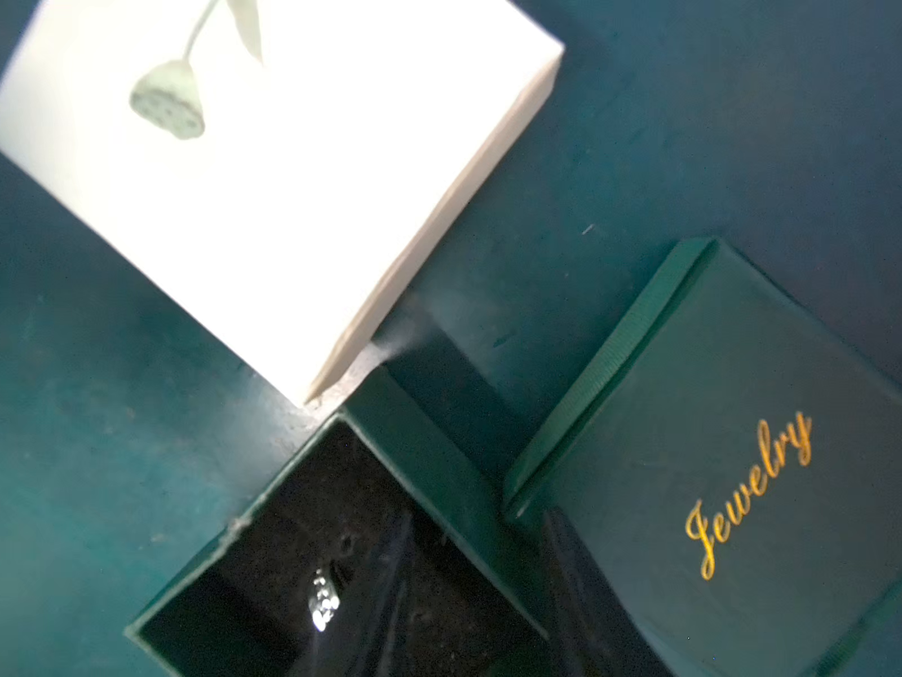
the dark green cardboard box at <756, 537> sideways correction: Right 70 mm
